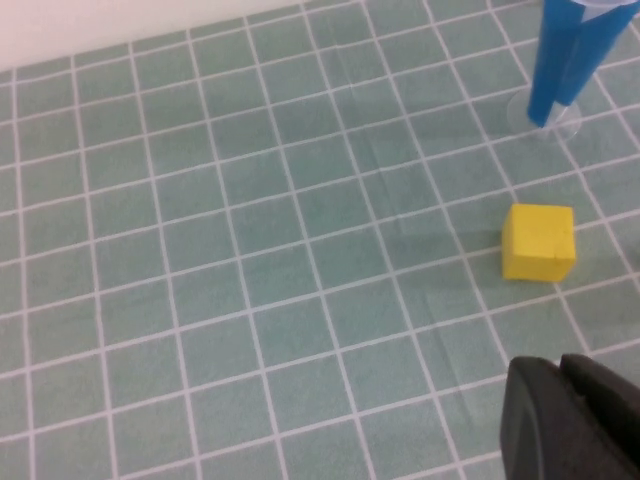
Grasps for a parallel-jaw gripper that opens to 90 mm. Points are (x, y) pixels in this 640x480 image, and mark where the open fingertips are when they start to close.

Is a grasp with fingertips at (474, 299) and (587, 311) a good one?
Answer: No

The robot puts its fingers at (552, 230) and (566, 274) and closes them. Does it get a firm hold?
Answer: No

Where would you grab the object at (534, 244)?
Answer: [[485, 251], [578, 254]]

